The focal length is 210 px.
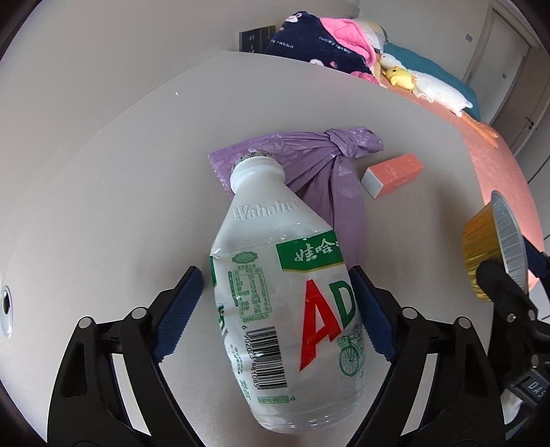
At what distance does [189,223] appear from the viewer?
0.440 feet

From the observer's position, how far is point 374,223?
0.473 ft

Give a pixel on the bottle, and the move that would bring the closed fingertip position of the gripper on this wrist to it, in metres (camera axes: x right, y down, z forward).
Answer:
(289, 303), offset (0.005, -0.001, -0.050)

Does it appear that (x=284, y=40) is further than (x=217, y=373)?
Yes

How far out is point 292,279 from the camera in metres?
0.09

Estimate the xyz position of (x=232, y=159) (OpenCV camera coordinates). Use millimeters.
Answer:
(-30, -41, 138)

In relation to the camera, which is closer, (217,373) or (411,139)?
(217,373)

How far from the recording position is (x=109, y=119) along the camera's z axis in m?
0.20

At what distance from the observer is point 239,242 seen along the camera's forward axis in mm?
95

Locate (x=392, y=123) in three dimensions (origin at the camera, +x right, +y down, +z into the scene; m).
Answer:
(0.147, -0.121, 0.220)

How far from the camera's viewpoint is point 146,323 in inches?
2.50

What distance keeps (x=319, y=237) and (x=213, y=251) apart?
0.05 m

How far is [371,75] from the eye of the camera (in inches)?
14.14

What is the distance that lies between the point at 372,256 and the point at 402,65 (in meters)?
1.60

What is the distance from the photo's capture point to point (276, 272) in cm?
8.8

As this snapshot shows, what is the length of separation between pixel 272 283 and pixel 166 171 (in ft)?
0.43
